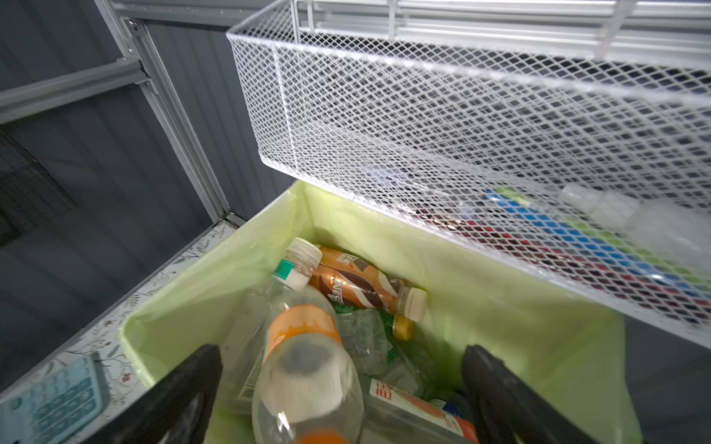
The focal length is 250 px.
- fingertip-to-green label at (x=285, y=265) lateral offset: 64 millimeters left.
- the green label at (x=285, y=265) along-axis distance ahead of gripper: 173 millimeters.
